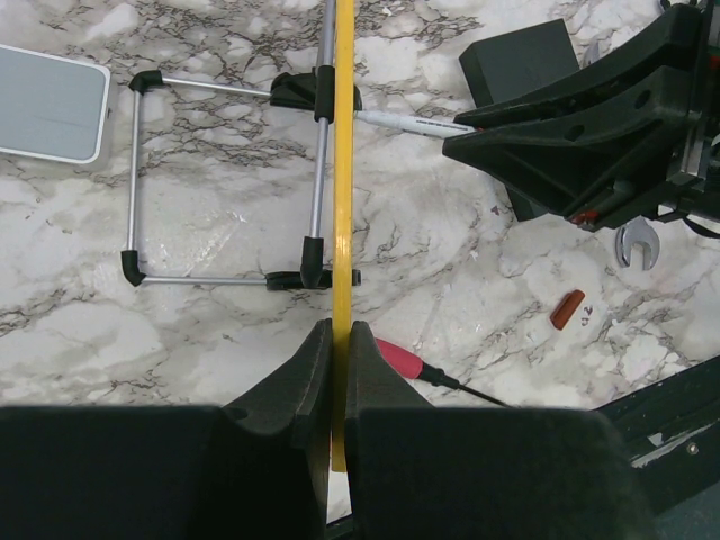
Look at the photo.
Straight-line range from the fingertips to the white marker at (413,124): 0.160 m.
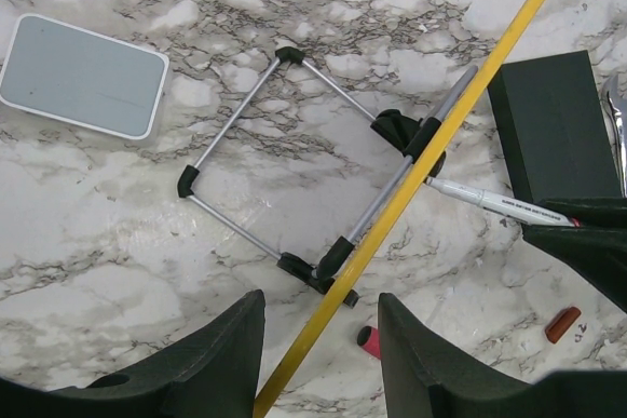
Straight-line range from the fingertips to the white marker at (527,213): 0.128 m.
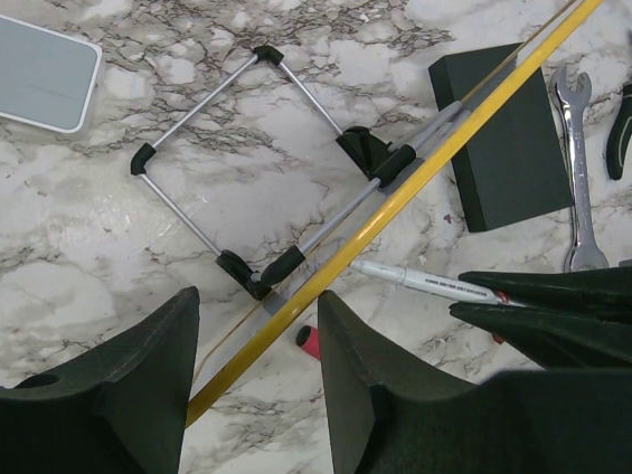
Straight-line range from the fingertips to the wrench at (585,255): 0.420 m.
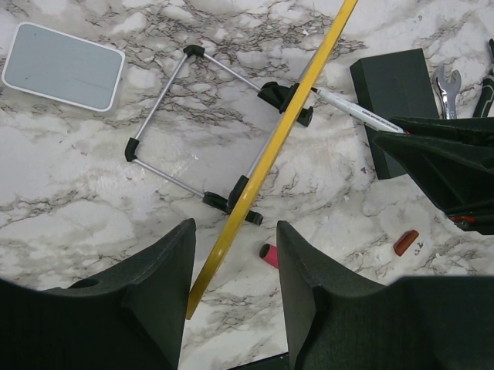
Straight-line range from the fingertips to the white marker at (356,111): 0.148 m.
